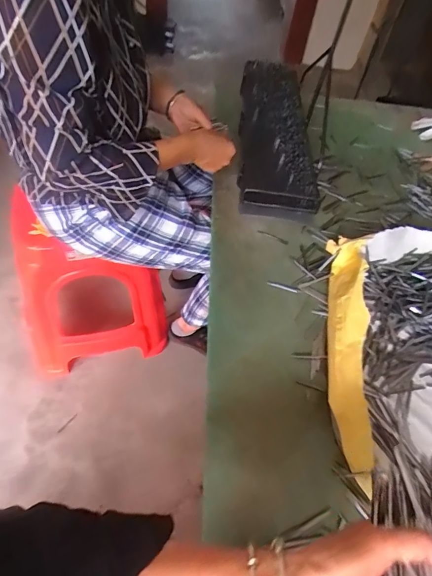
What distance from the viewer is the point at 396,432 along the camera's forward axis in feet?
1.694

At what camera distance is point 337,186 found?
0.867m

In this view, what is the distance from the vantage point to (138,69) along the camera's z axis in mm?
718

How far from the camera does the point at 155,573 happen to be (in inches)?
11.20

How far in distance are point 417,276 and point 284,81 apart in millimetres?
522

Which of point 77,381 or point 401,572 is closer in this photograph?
point 401,572

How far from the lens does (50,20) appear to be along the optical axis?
51.1cm

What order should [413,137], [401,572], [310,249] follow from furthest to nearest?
[413,137]
[310,249]
[401,572]

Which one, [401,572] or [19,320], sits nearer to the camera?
[401,572]

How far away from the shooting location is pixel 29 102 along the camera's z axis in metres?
0.530

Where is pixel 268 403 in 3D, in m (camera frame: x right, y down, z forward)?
(0.074, 0.163, 0.543)

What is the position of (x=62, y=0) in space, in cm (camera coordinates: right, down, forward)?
(-19.4, -36.3, 48.6)

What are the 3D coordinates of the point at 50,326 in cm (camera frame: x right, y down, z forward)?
(-43.7, 10.2, 101.1)

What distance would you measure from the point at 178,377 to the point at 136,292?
0.274 m

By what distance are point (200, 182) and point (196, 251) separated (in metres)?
0.253

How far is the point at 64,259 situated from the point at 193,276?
53.0 centimetres

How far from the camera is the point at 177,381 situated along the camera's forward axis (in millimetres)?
1083

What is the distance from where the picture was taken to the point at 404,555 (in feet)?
0.924

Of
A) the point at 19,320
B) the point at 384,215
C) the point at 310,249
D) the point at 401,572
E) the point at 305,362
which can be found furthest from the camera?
the point at 19,320

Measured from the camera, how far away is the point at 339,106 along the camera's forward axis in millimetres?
1121

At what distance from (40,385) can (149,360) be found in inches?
12.82

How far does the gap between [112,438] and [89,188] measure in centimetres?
67.6

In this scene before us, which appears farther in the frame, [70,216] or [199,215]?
[199,215]
